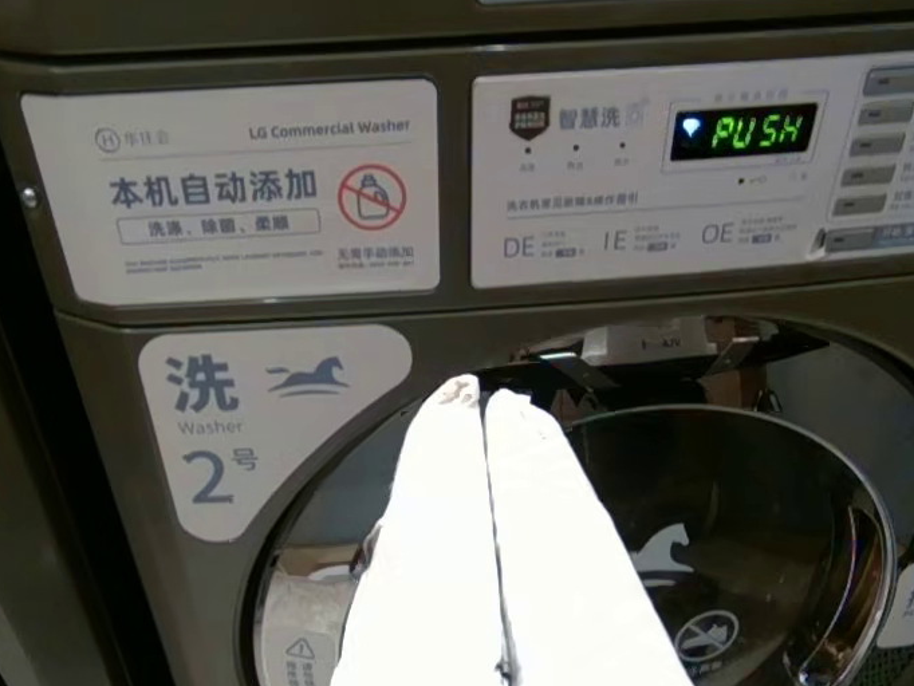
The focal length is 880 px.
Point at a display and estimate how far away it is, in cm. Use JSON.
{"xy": [743, 131], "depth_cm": 41.3}
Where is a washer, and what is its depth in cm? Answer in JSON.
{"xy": [343, 225], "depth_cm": 42.7}
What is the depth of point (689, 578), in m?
0.63
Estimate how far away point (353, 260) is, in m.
0.44
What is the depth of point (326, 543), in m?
0.56
